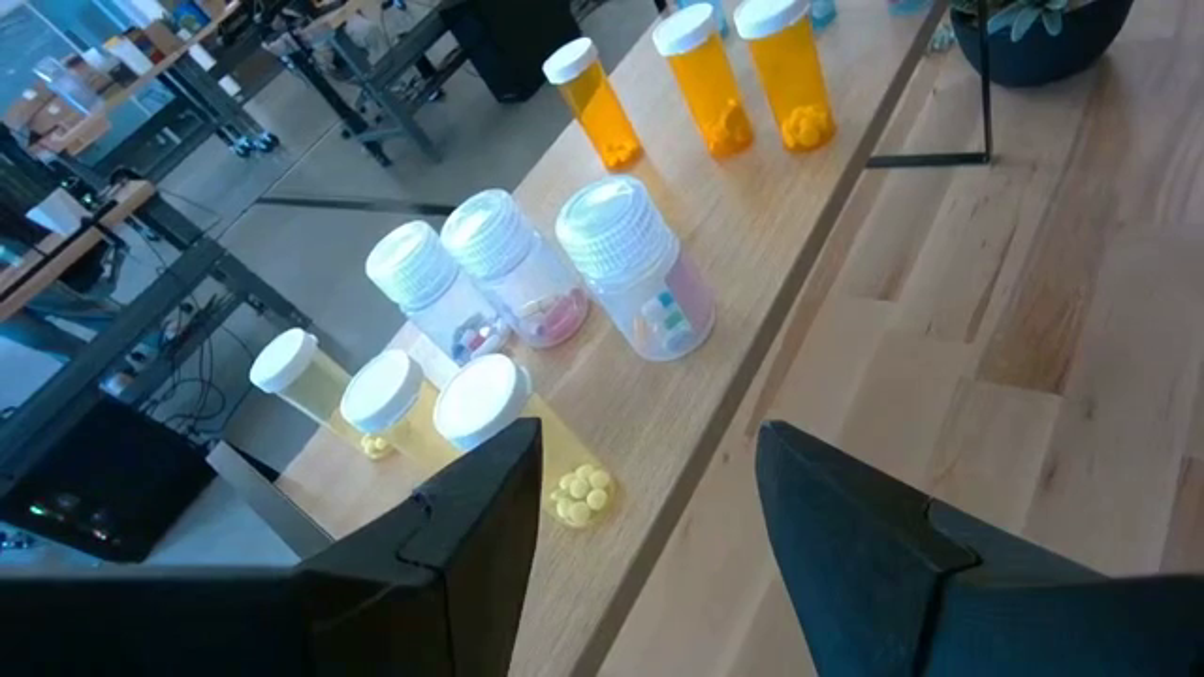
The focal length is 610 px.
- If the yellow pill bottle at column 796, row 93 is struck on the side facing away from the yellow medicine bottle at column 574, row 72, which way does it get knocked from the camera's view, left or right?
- Left
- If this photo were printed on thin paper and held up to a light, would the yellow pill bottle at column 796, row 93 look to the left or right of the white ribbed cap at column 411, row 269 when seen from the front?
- Right
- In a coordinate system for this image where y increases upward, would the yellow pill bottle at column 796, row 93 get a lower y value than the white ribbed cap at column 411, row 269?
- No
